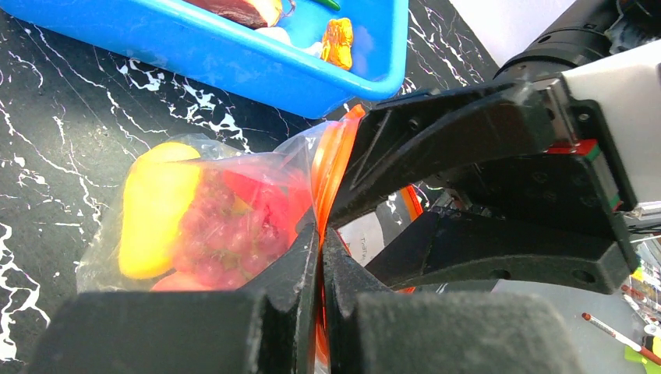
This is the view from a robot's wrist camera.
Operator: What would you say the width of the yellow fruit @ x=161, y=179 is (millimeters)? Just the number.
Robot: 50
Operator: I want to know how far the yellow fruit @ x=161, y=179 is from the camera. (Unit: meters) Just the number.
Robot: 0.270
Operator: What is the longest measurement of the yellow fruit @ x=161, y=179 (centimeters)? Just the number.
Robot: 11.5
